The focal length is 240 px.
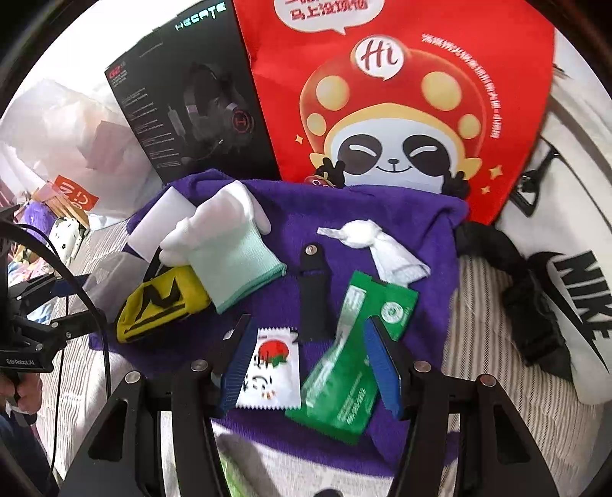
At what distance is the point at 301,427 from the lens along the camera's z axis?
5.16 inches

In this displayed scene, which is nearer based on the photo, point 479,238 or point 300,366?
point 300,366

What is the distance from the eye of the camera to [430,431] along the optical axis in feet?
0.148

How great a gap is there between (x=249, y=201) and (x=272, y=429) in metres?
0.191

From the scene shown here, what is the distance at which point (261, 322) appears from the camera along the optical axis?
0.608 ft

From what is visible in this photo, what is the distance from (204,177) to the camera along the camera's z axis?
0.253 m

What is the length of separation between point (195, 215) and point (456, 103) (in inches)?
8.50

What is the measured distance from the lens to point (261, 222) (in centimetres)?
21.9

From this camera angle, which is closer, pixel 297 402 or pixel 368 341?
pixel 368 341

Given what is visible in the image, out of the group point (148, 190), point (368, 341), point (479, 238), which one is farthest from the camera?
point (148, 190)

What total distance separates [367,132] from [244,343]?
0.546 feet

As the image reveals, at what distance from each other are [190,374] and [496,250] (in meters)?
0.252

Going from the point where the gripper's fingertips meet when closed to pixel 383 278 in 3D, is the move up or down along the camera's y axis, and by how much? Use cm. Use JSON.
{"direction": "up", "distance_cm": 2.1}

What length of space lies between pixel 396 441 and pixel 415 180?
7.68 inches

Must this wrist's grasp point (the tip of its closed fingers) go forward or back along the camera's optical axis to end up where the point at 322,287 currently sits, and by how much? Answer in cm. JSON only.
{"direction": "forward", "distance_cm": 6.3}

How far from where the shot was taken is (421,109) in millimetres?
129

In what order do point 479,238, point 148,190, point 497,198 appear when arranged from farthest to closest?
point 148,190
point 479,238
point 497,198

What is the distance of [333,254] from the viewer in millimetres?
209

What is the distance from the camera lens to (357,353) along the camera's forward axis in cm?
15.6

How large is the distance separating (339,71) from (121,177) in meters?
0.330

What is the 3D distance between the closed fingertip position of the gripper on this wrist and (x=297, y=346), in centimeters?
4.9

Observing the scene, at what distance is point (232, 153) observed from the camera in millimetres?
230

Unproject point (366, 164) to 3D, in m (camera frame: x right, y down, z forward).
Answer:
(0.047, -0.080, 0.184)

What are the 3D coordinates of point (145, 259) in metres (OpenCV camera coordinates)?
(-0.170, -0.001, 0.201)

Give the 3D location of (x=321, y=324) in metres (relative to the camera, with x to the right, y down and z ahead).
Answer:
(0.008, 0.049, 0.175)

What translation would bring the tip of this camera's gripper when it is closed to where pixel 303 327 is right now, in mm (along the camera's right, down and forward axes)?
(-7, 15, 47)

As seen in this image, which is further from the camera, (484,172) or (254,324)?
(484,172)
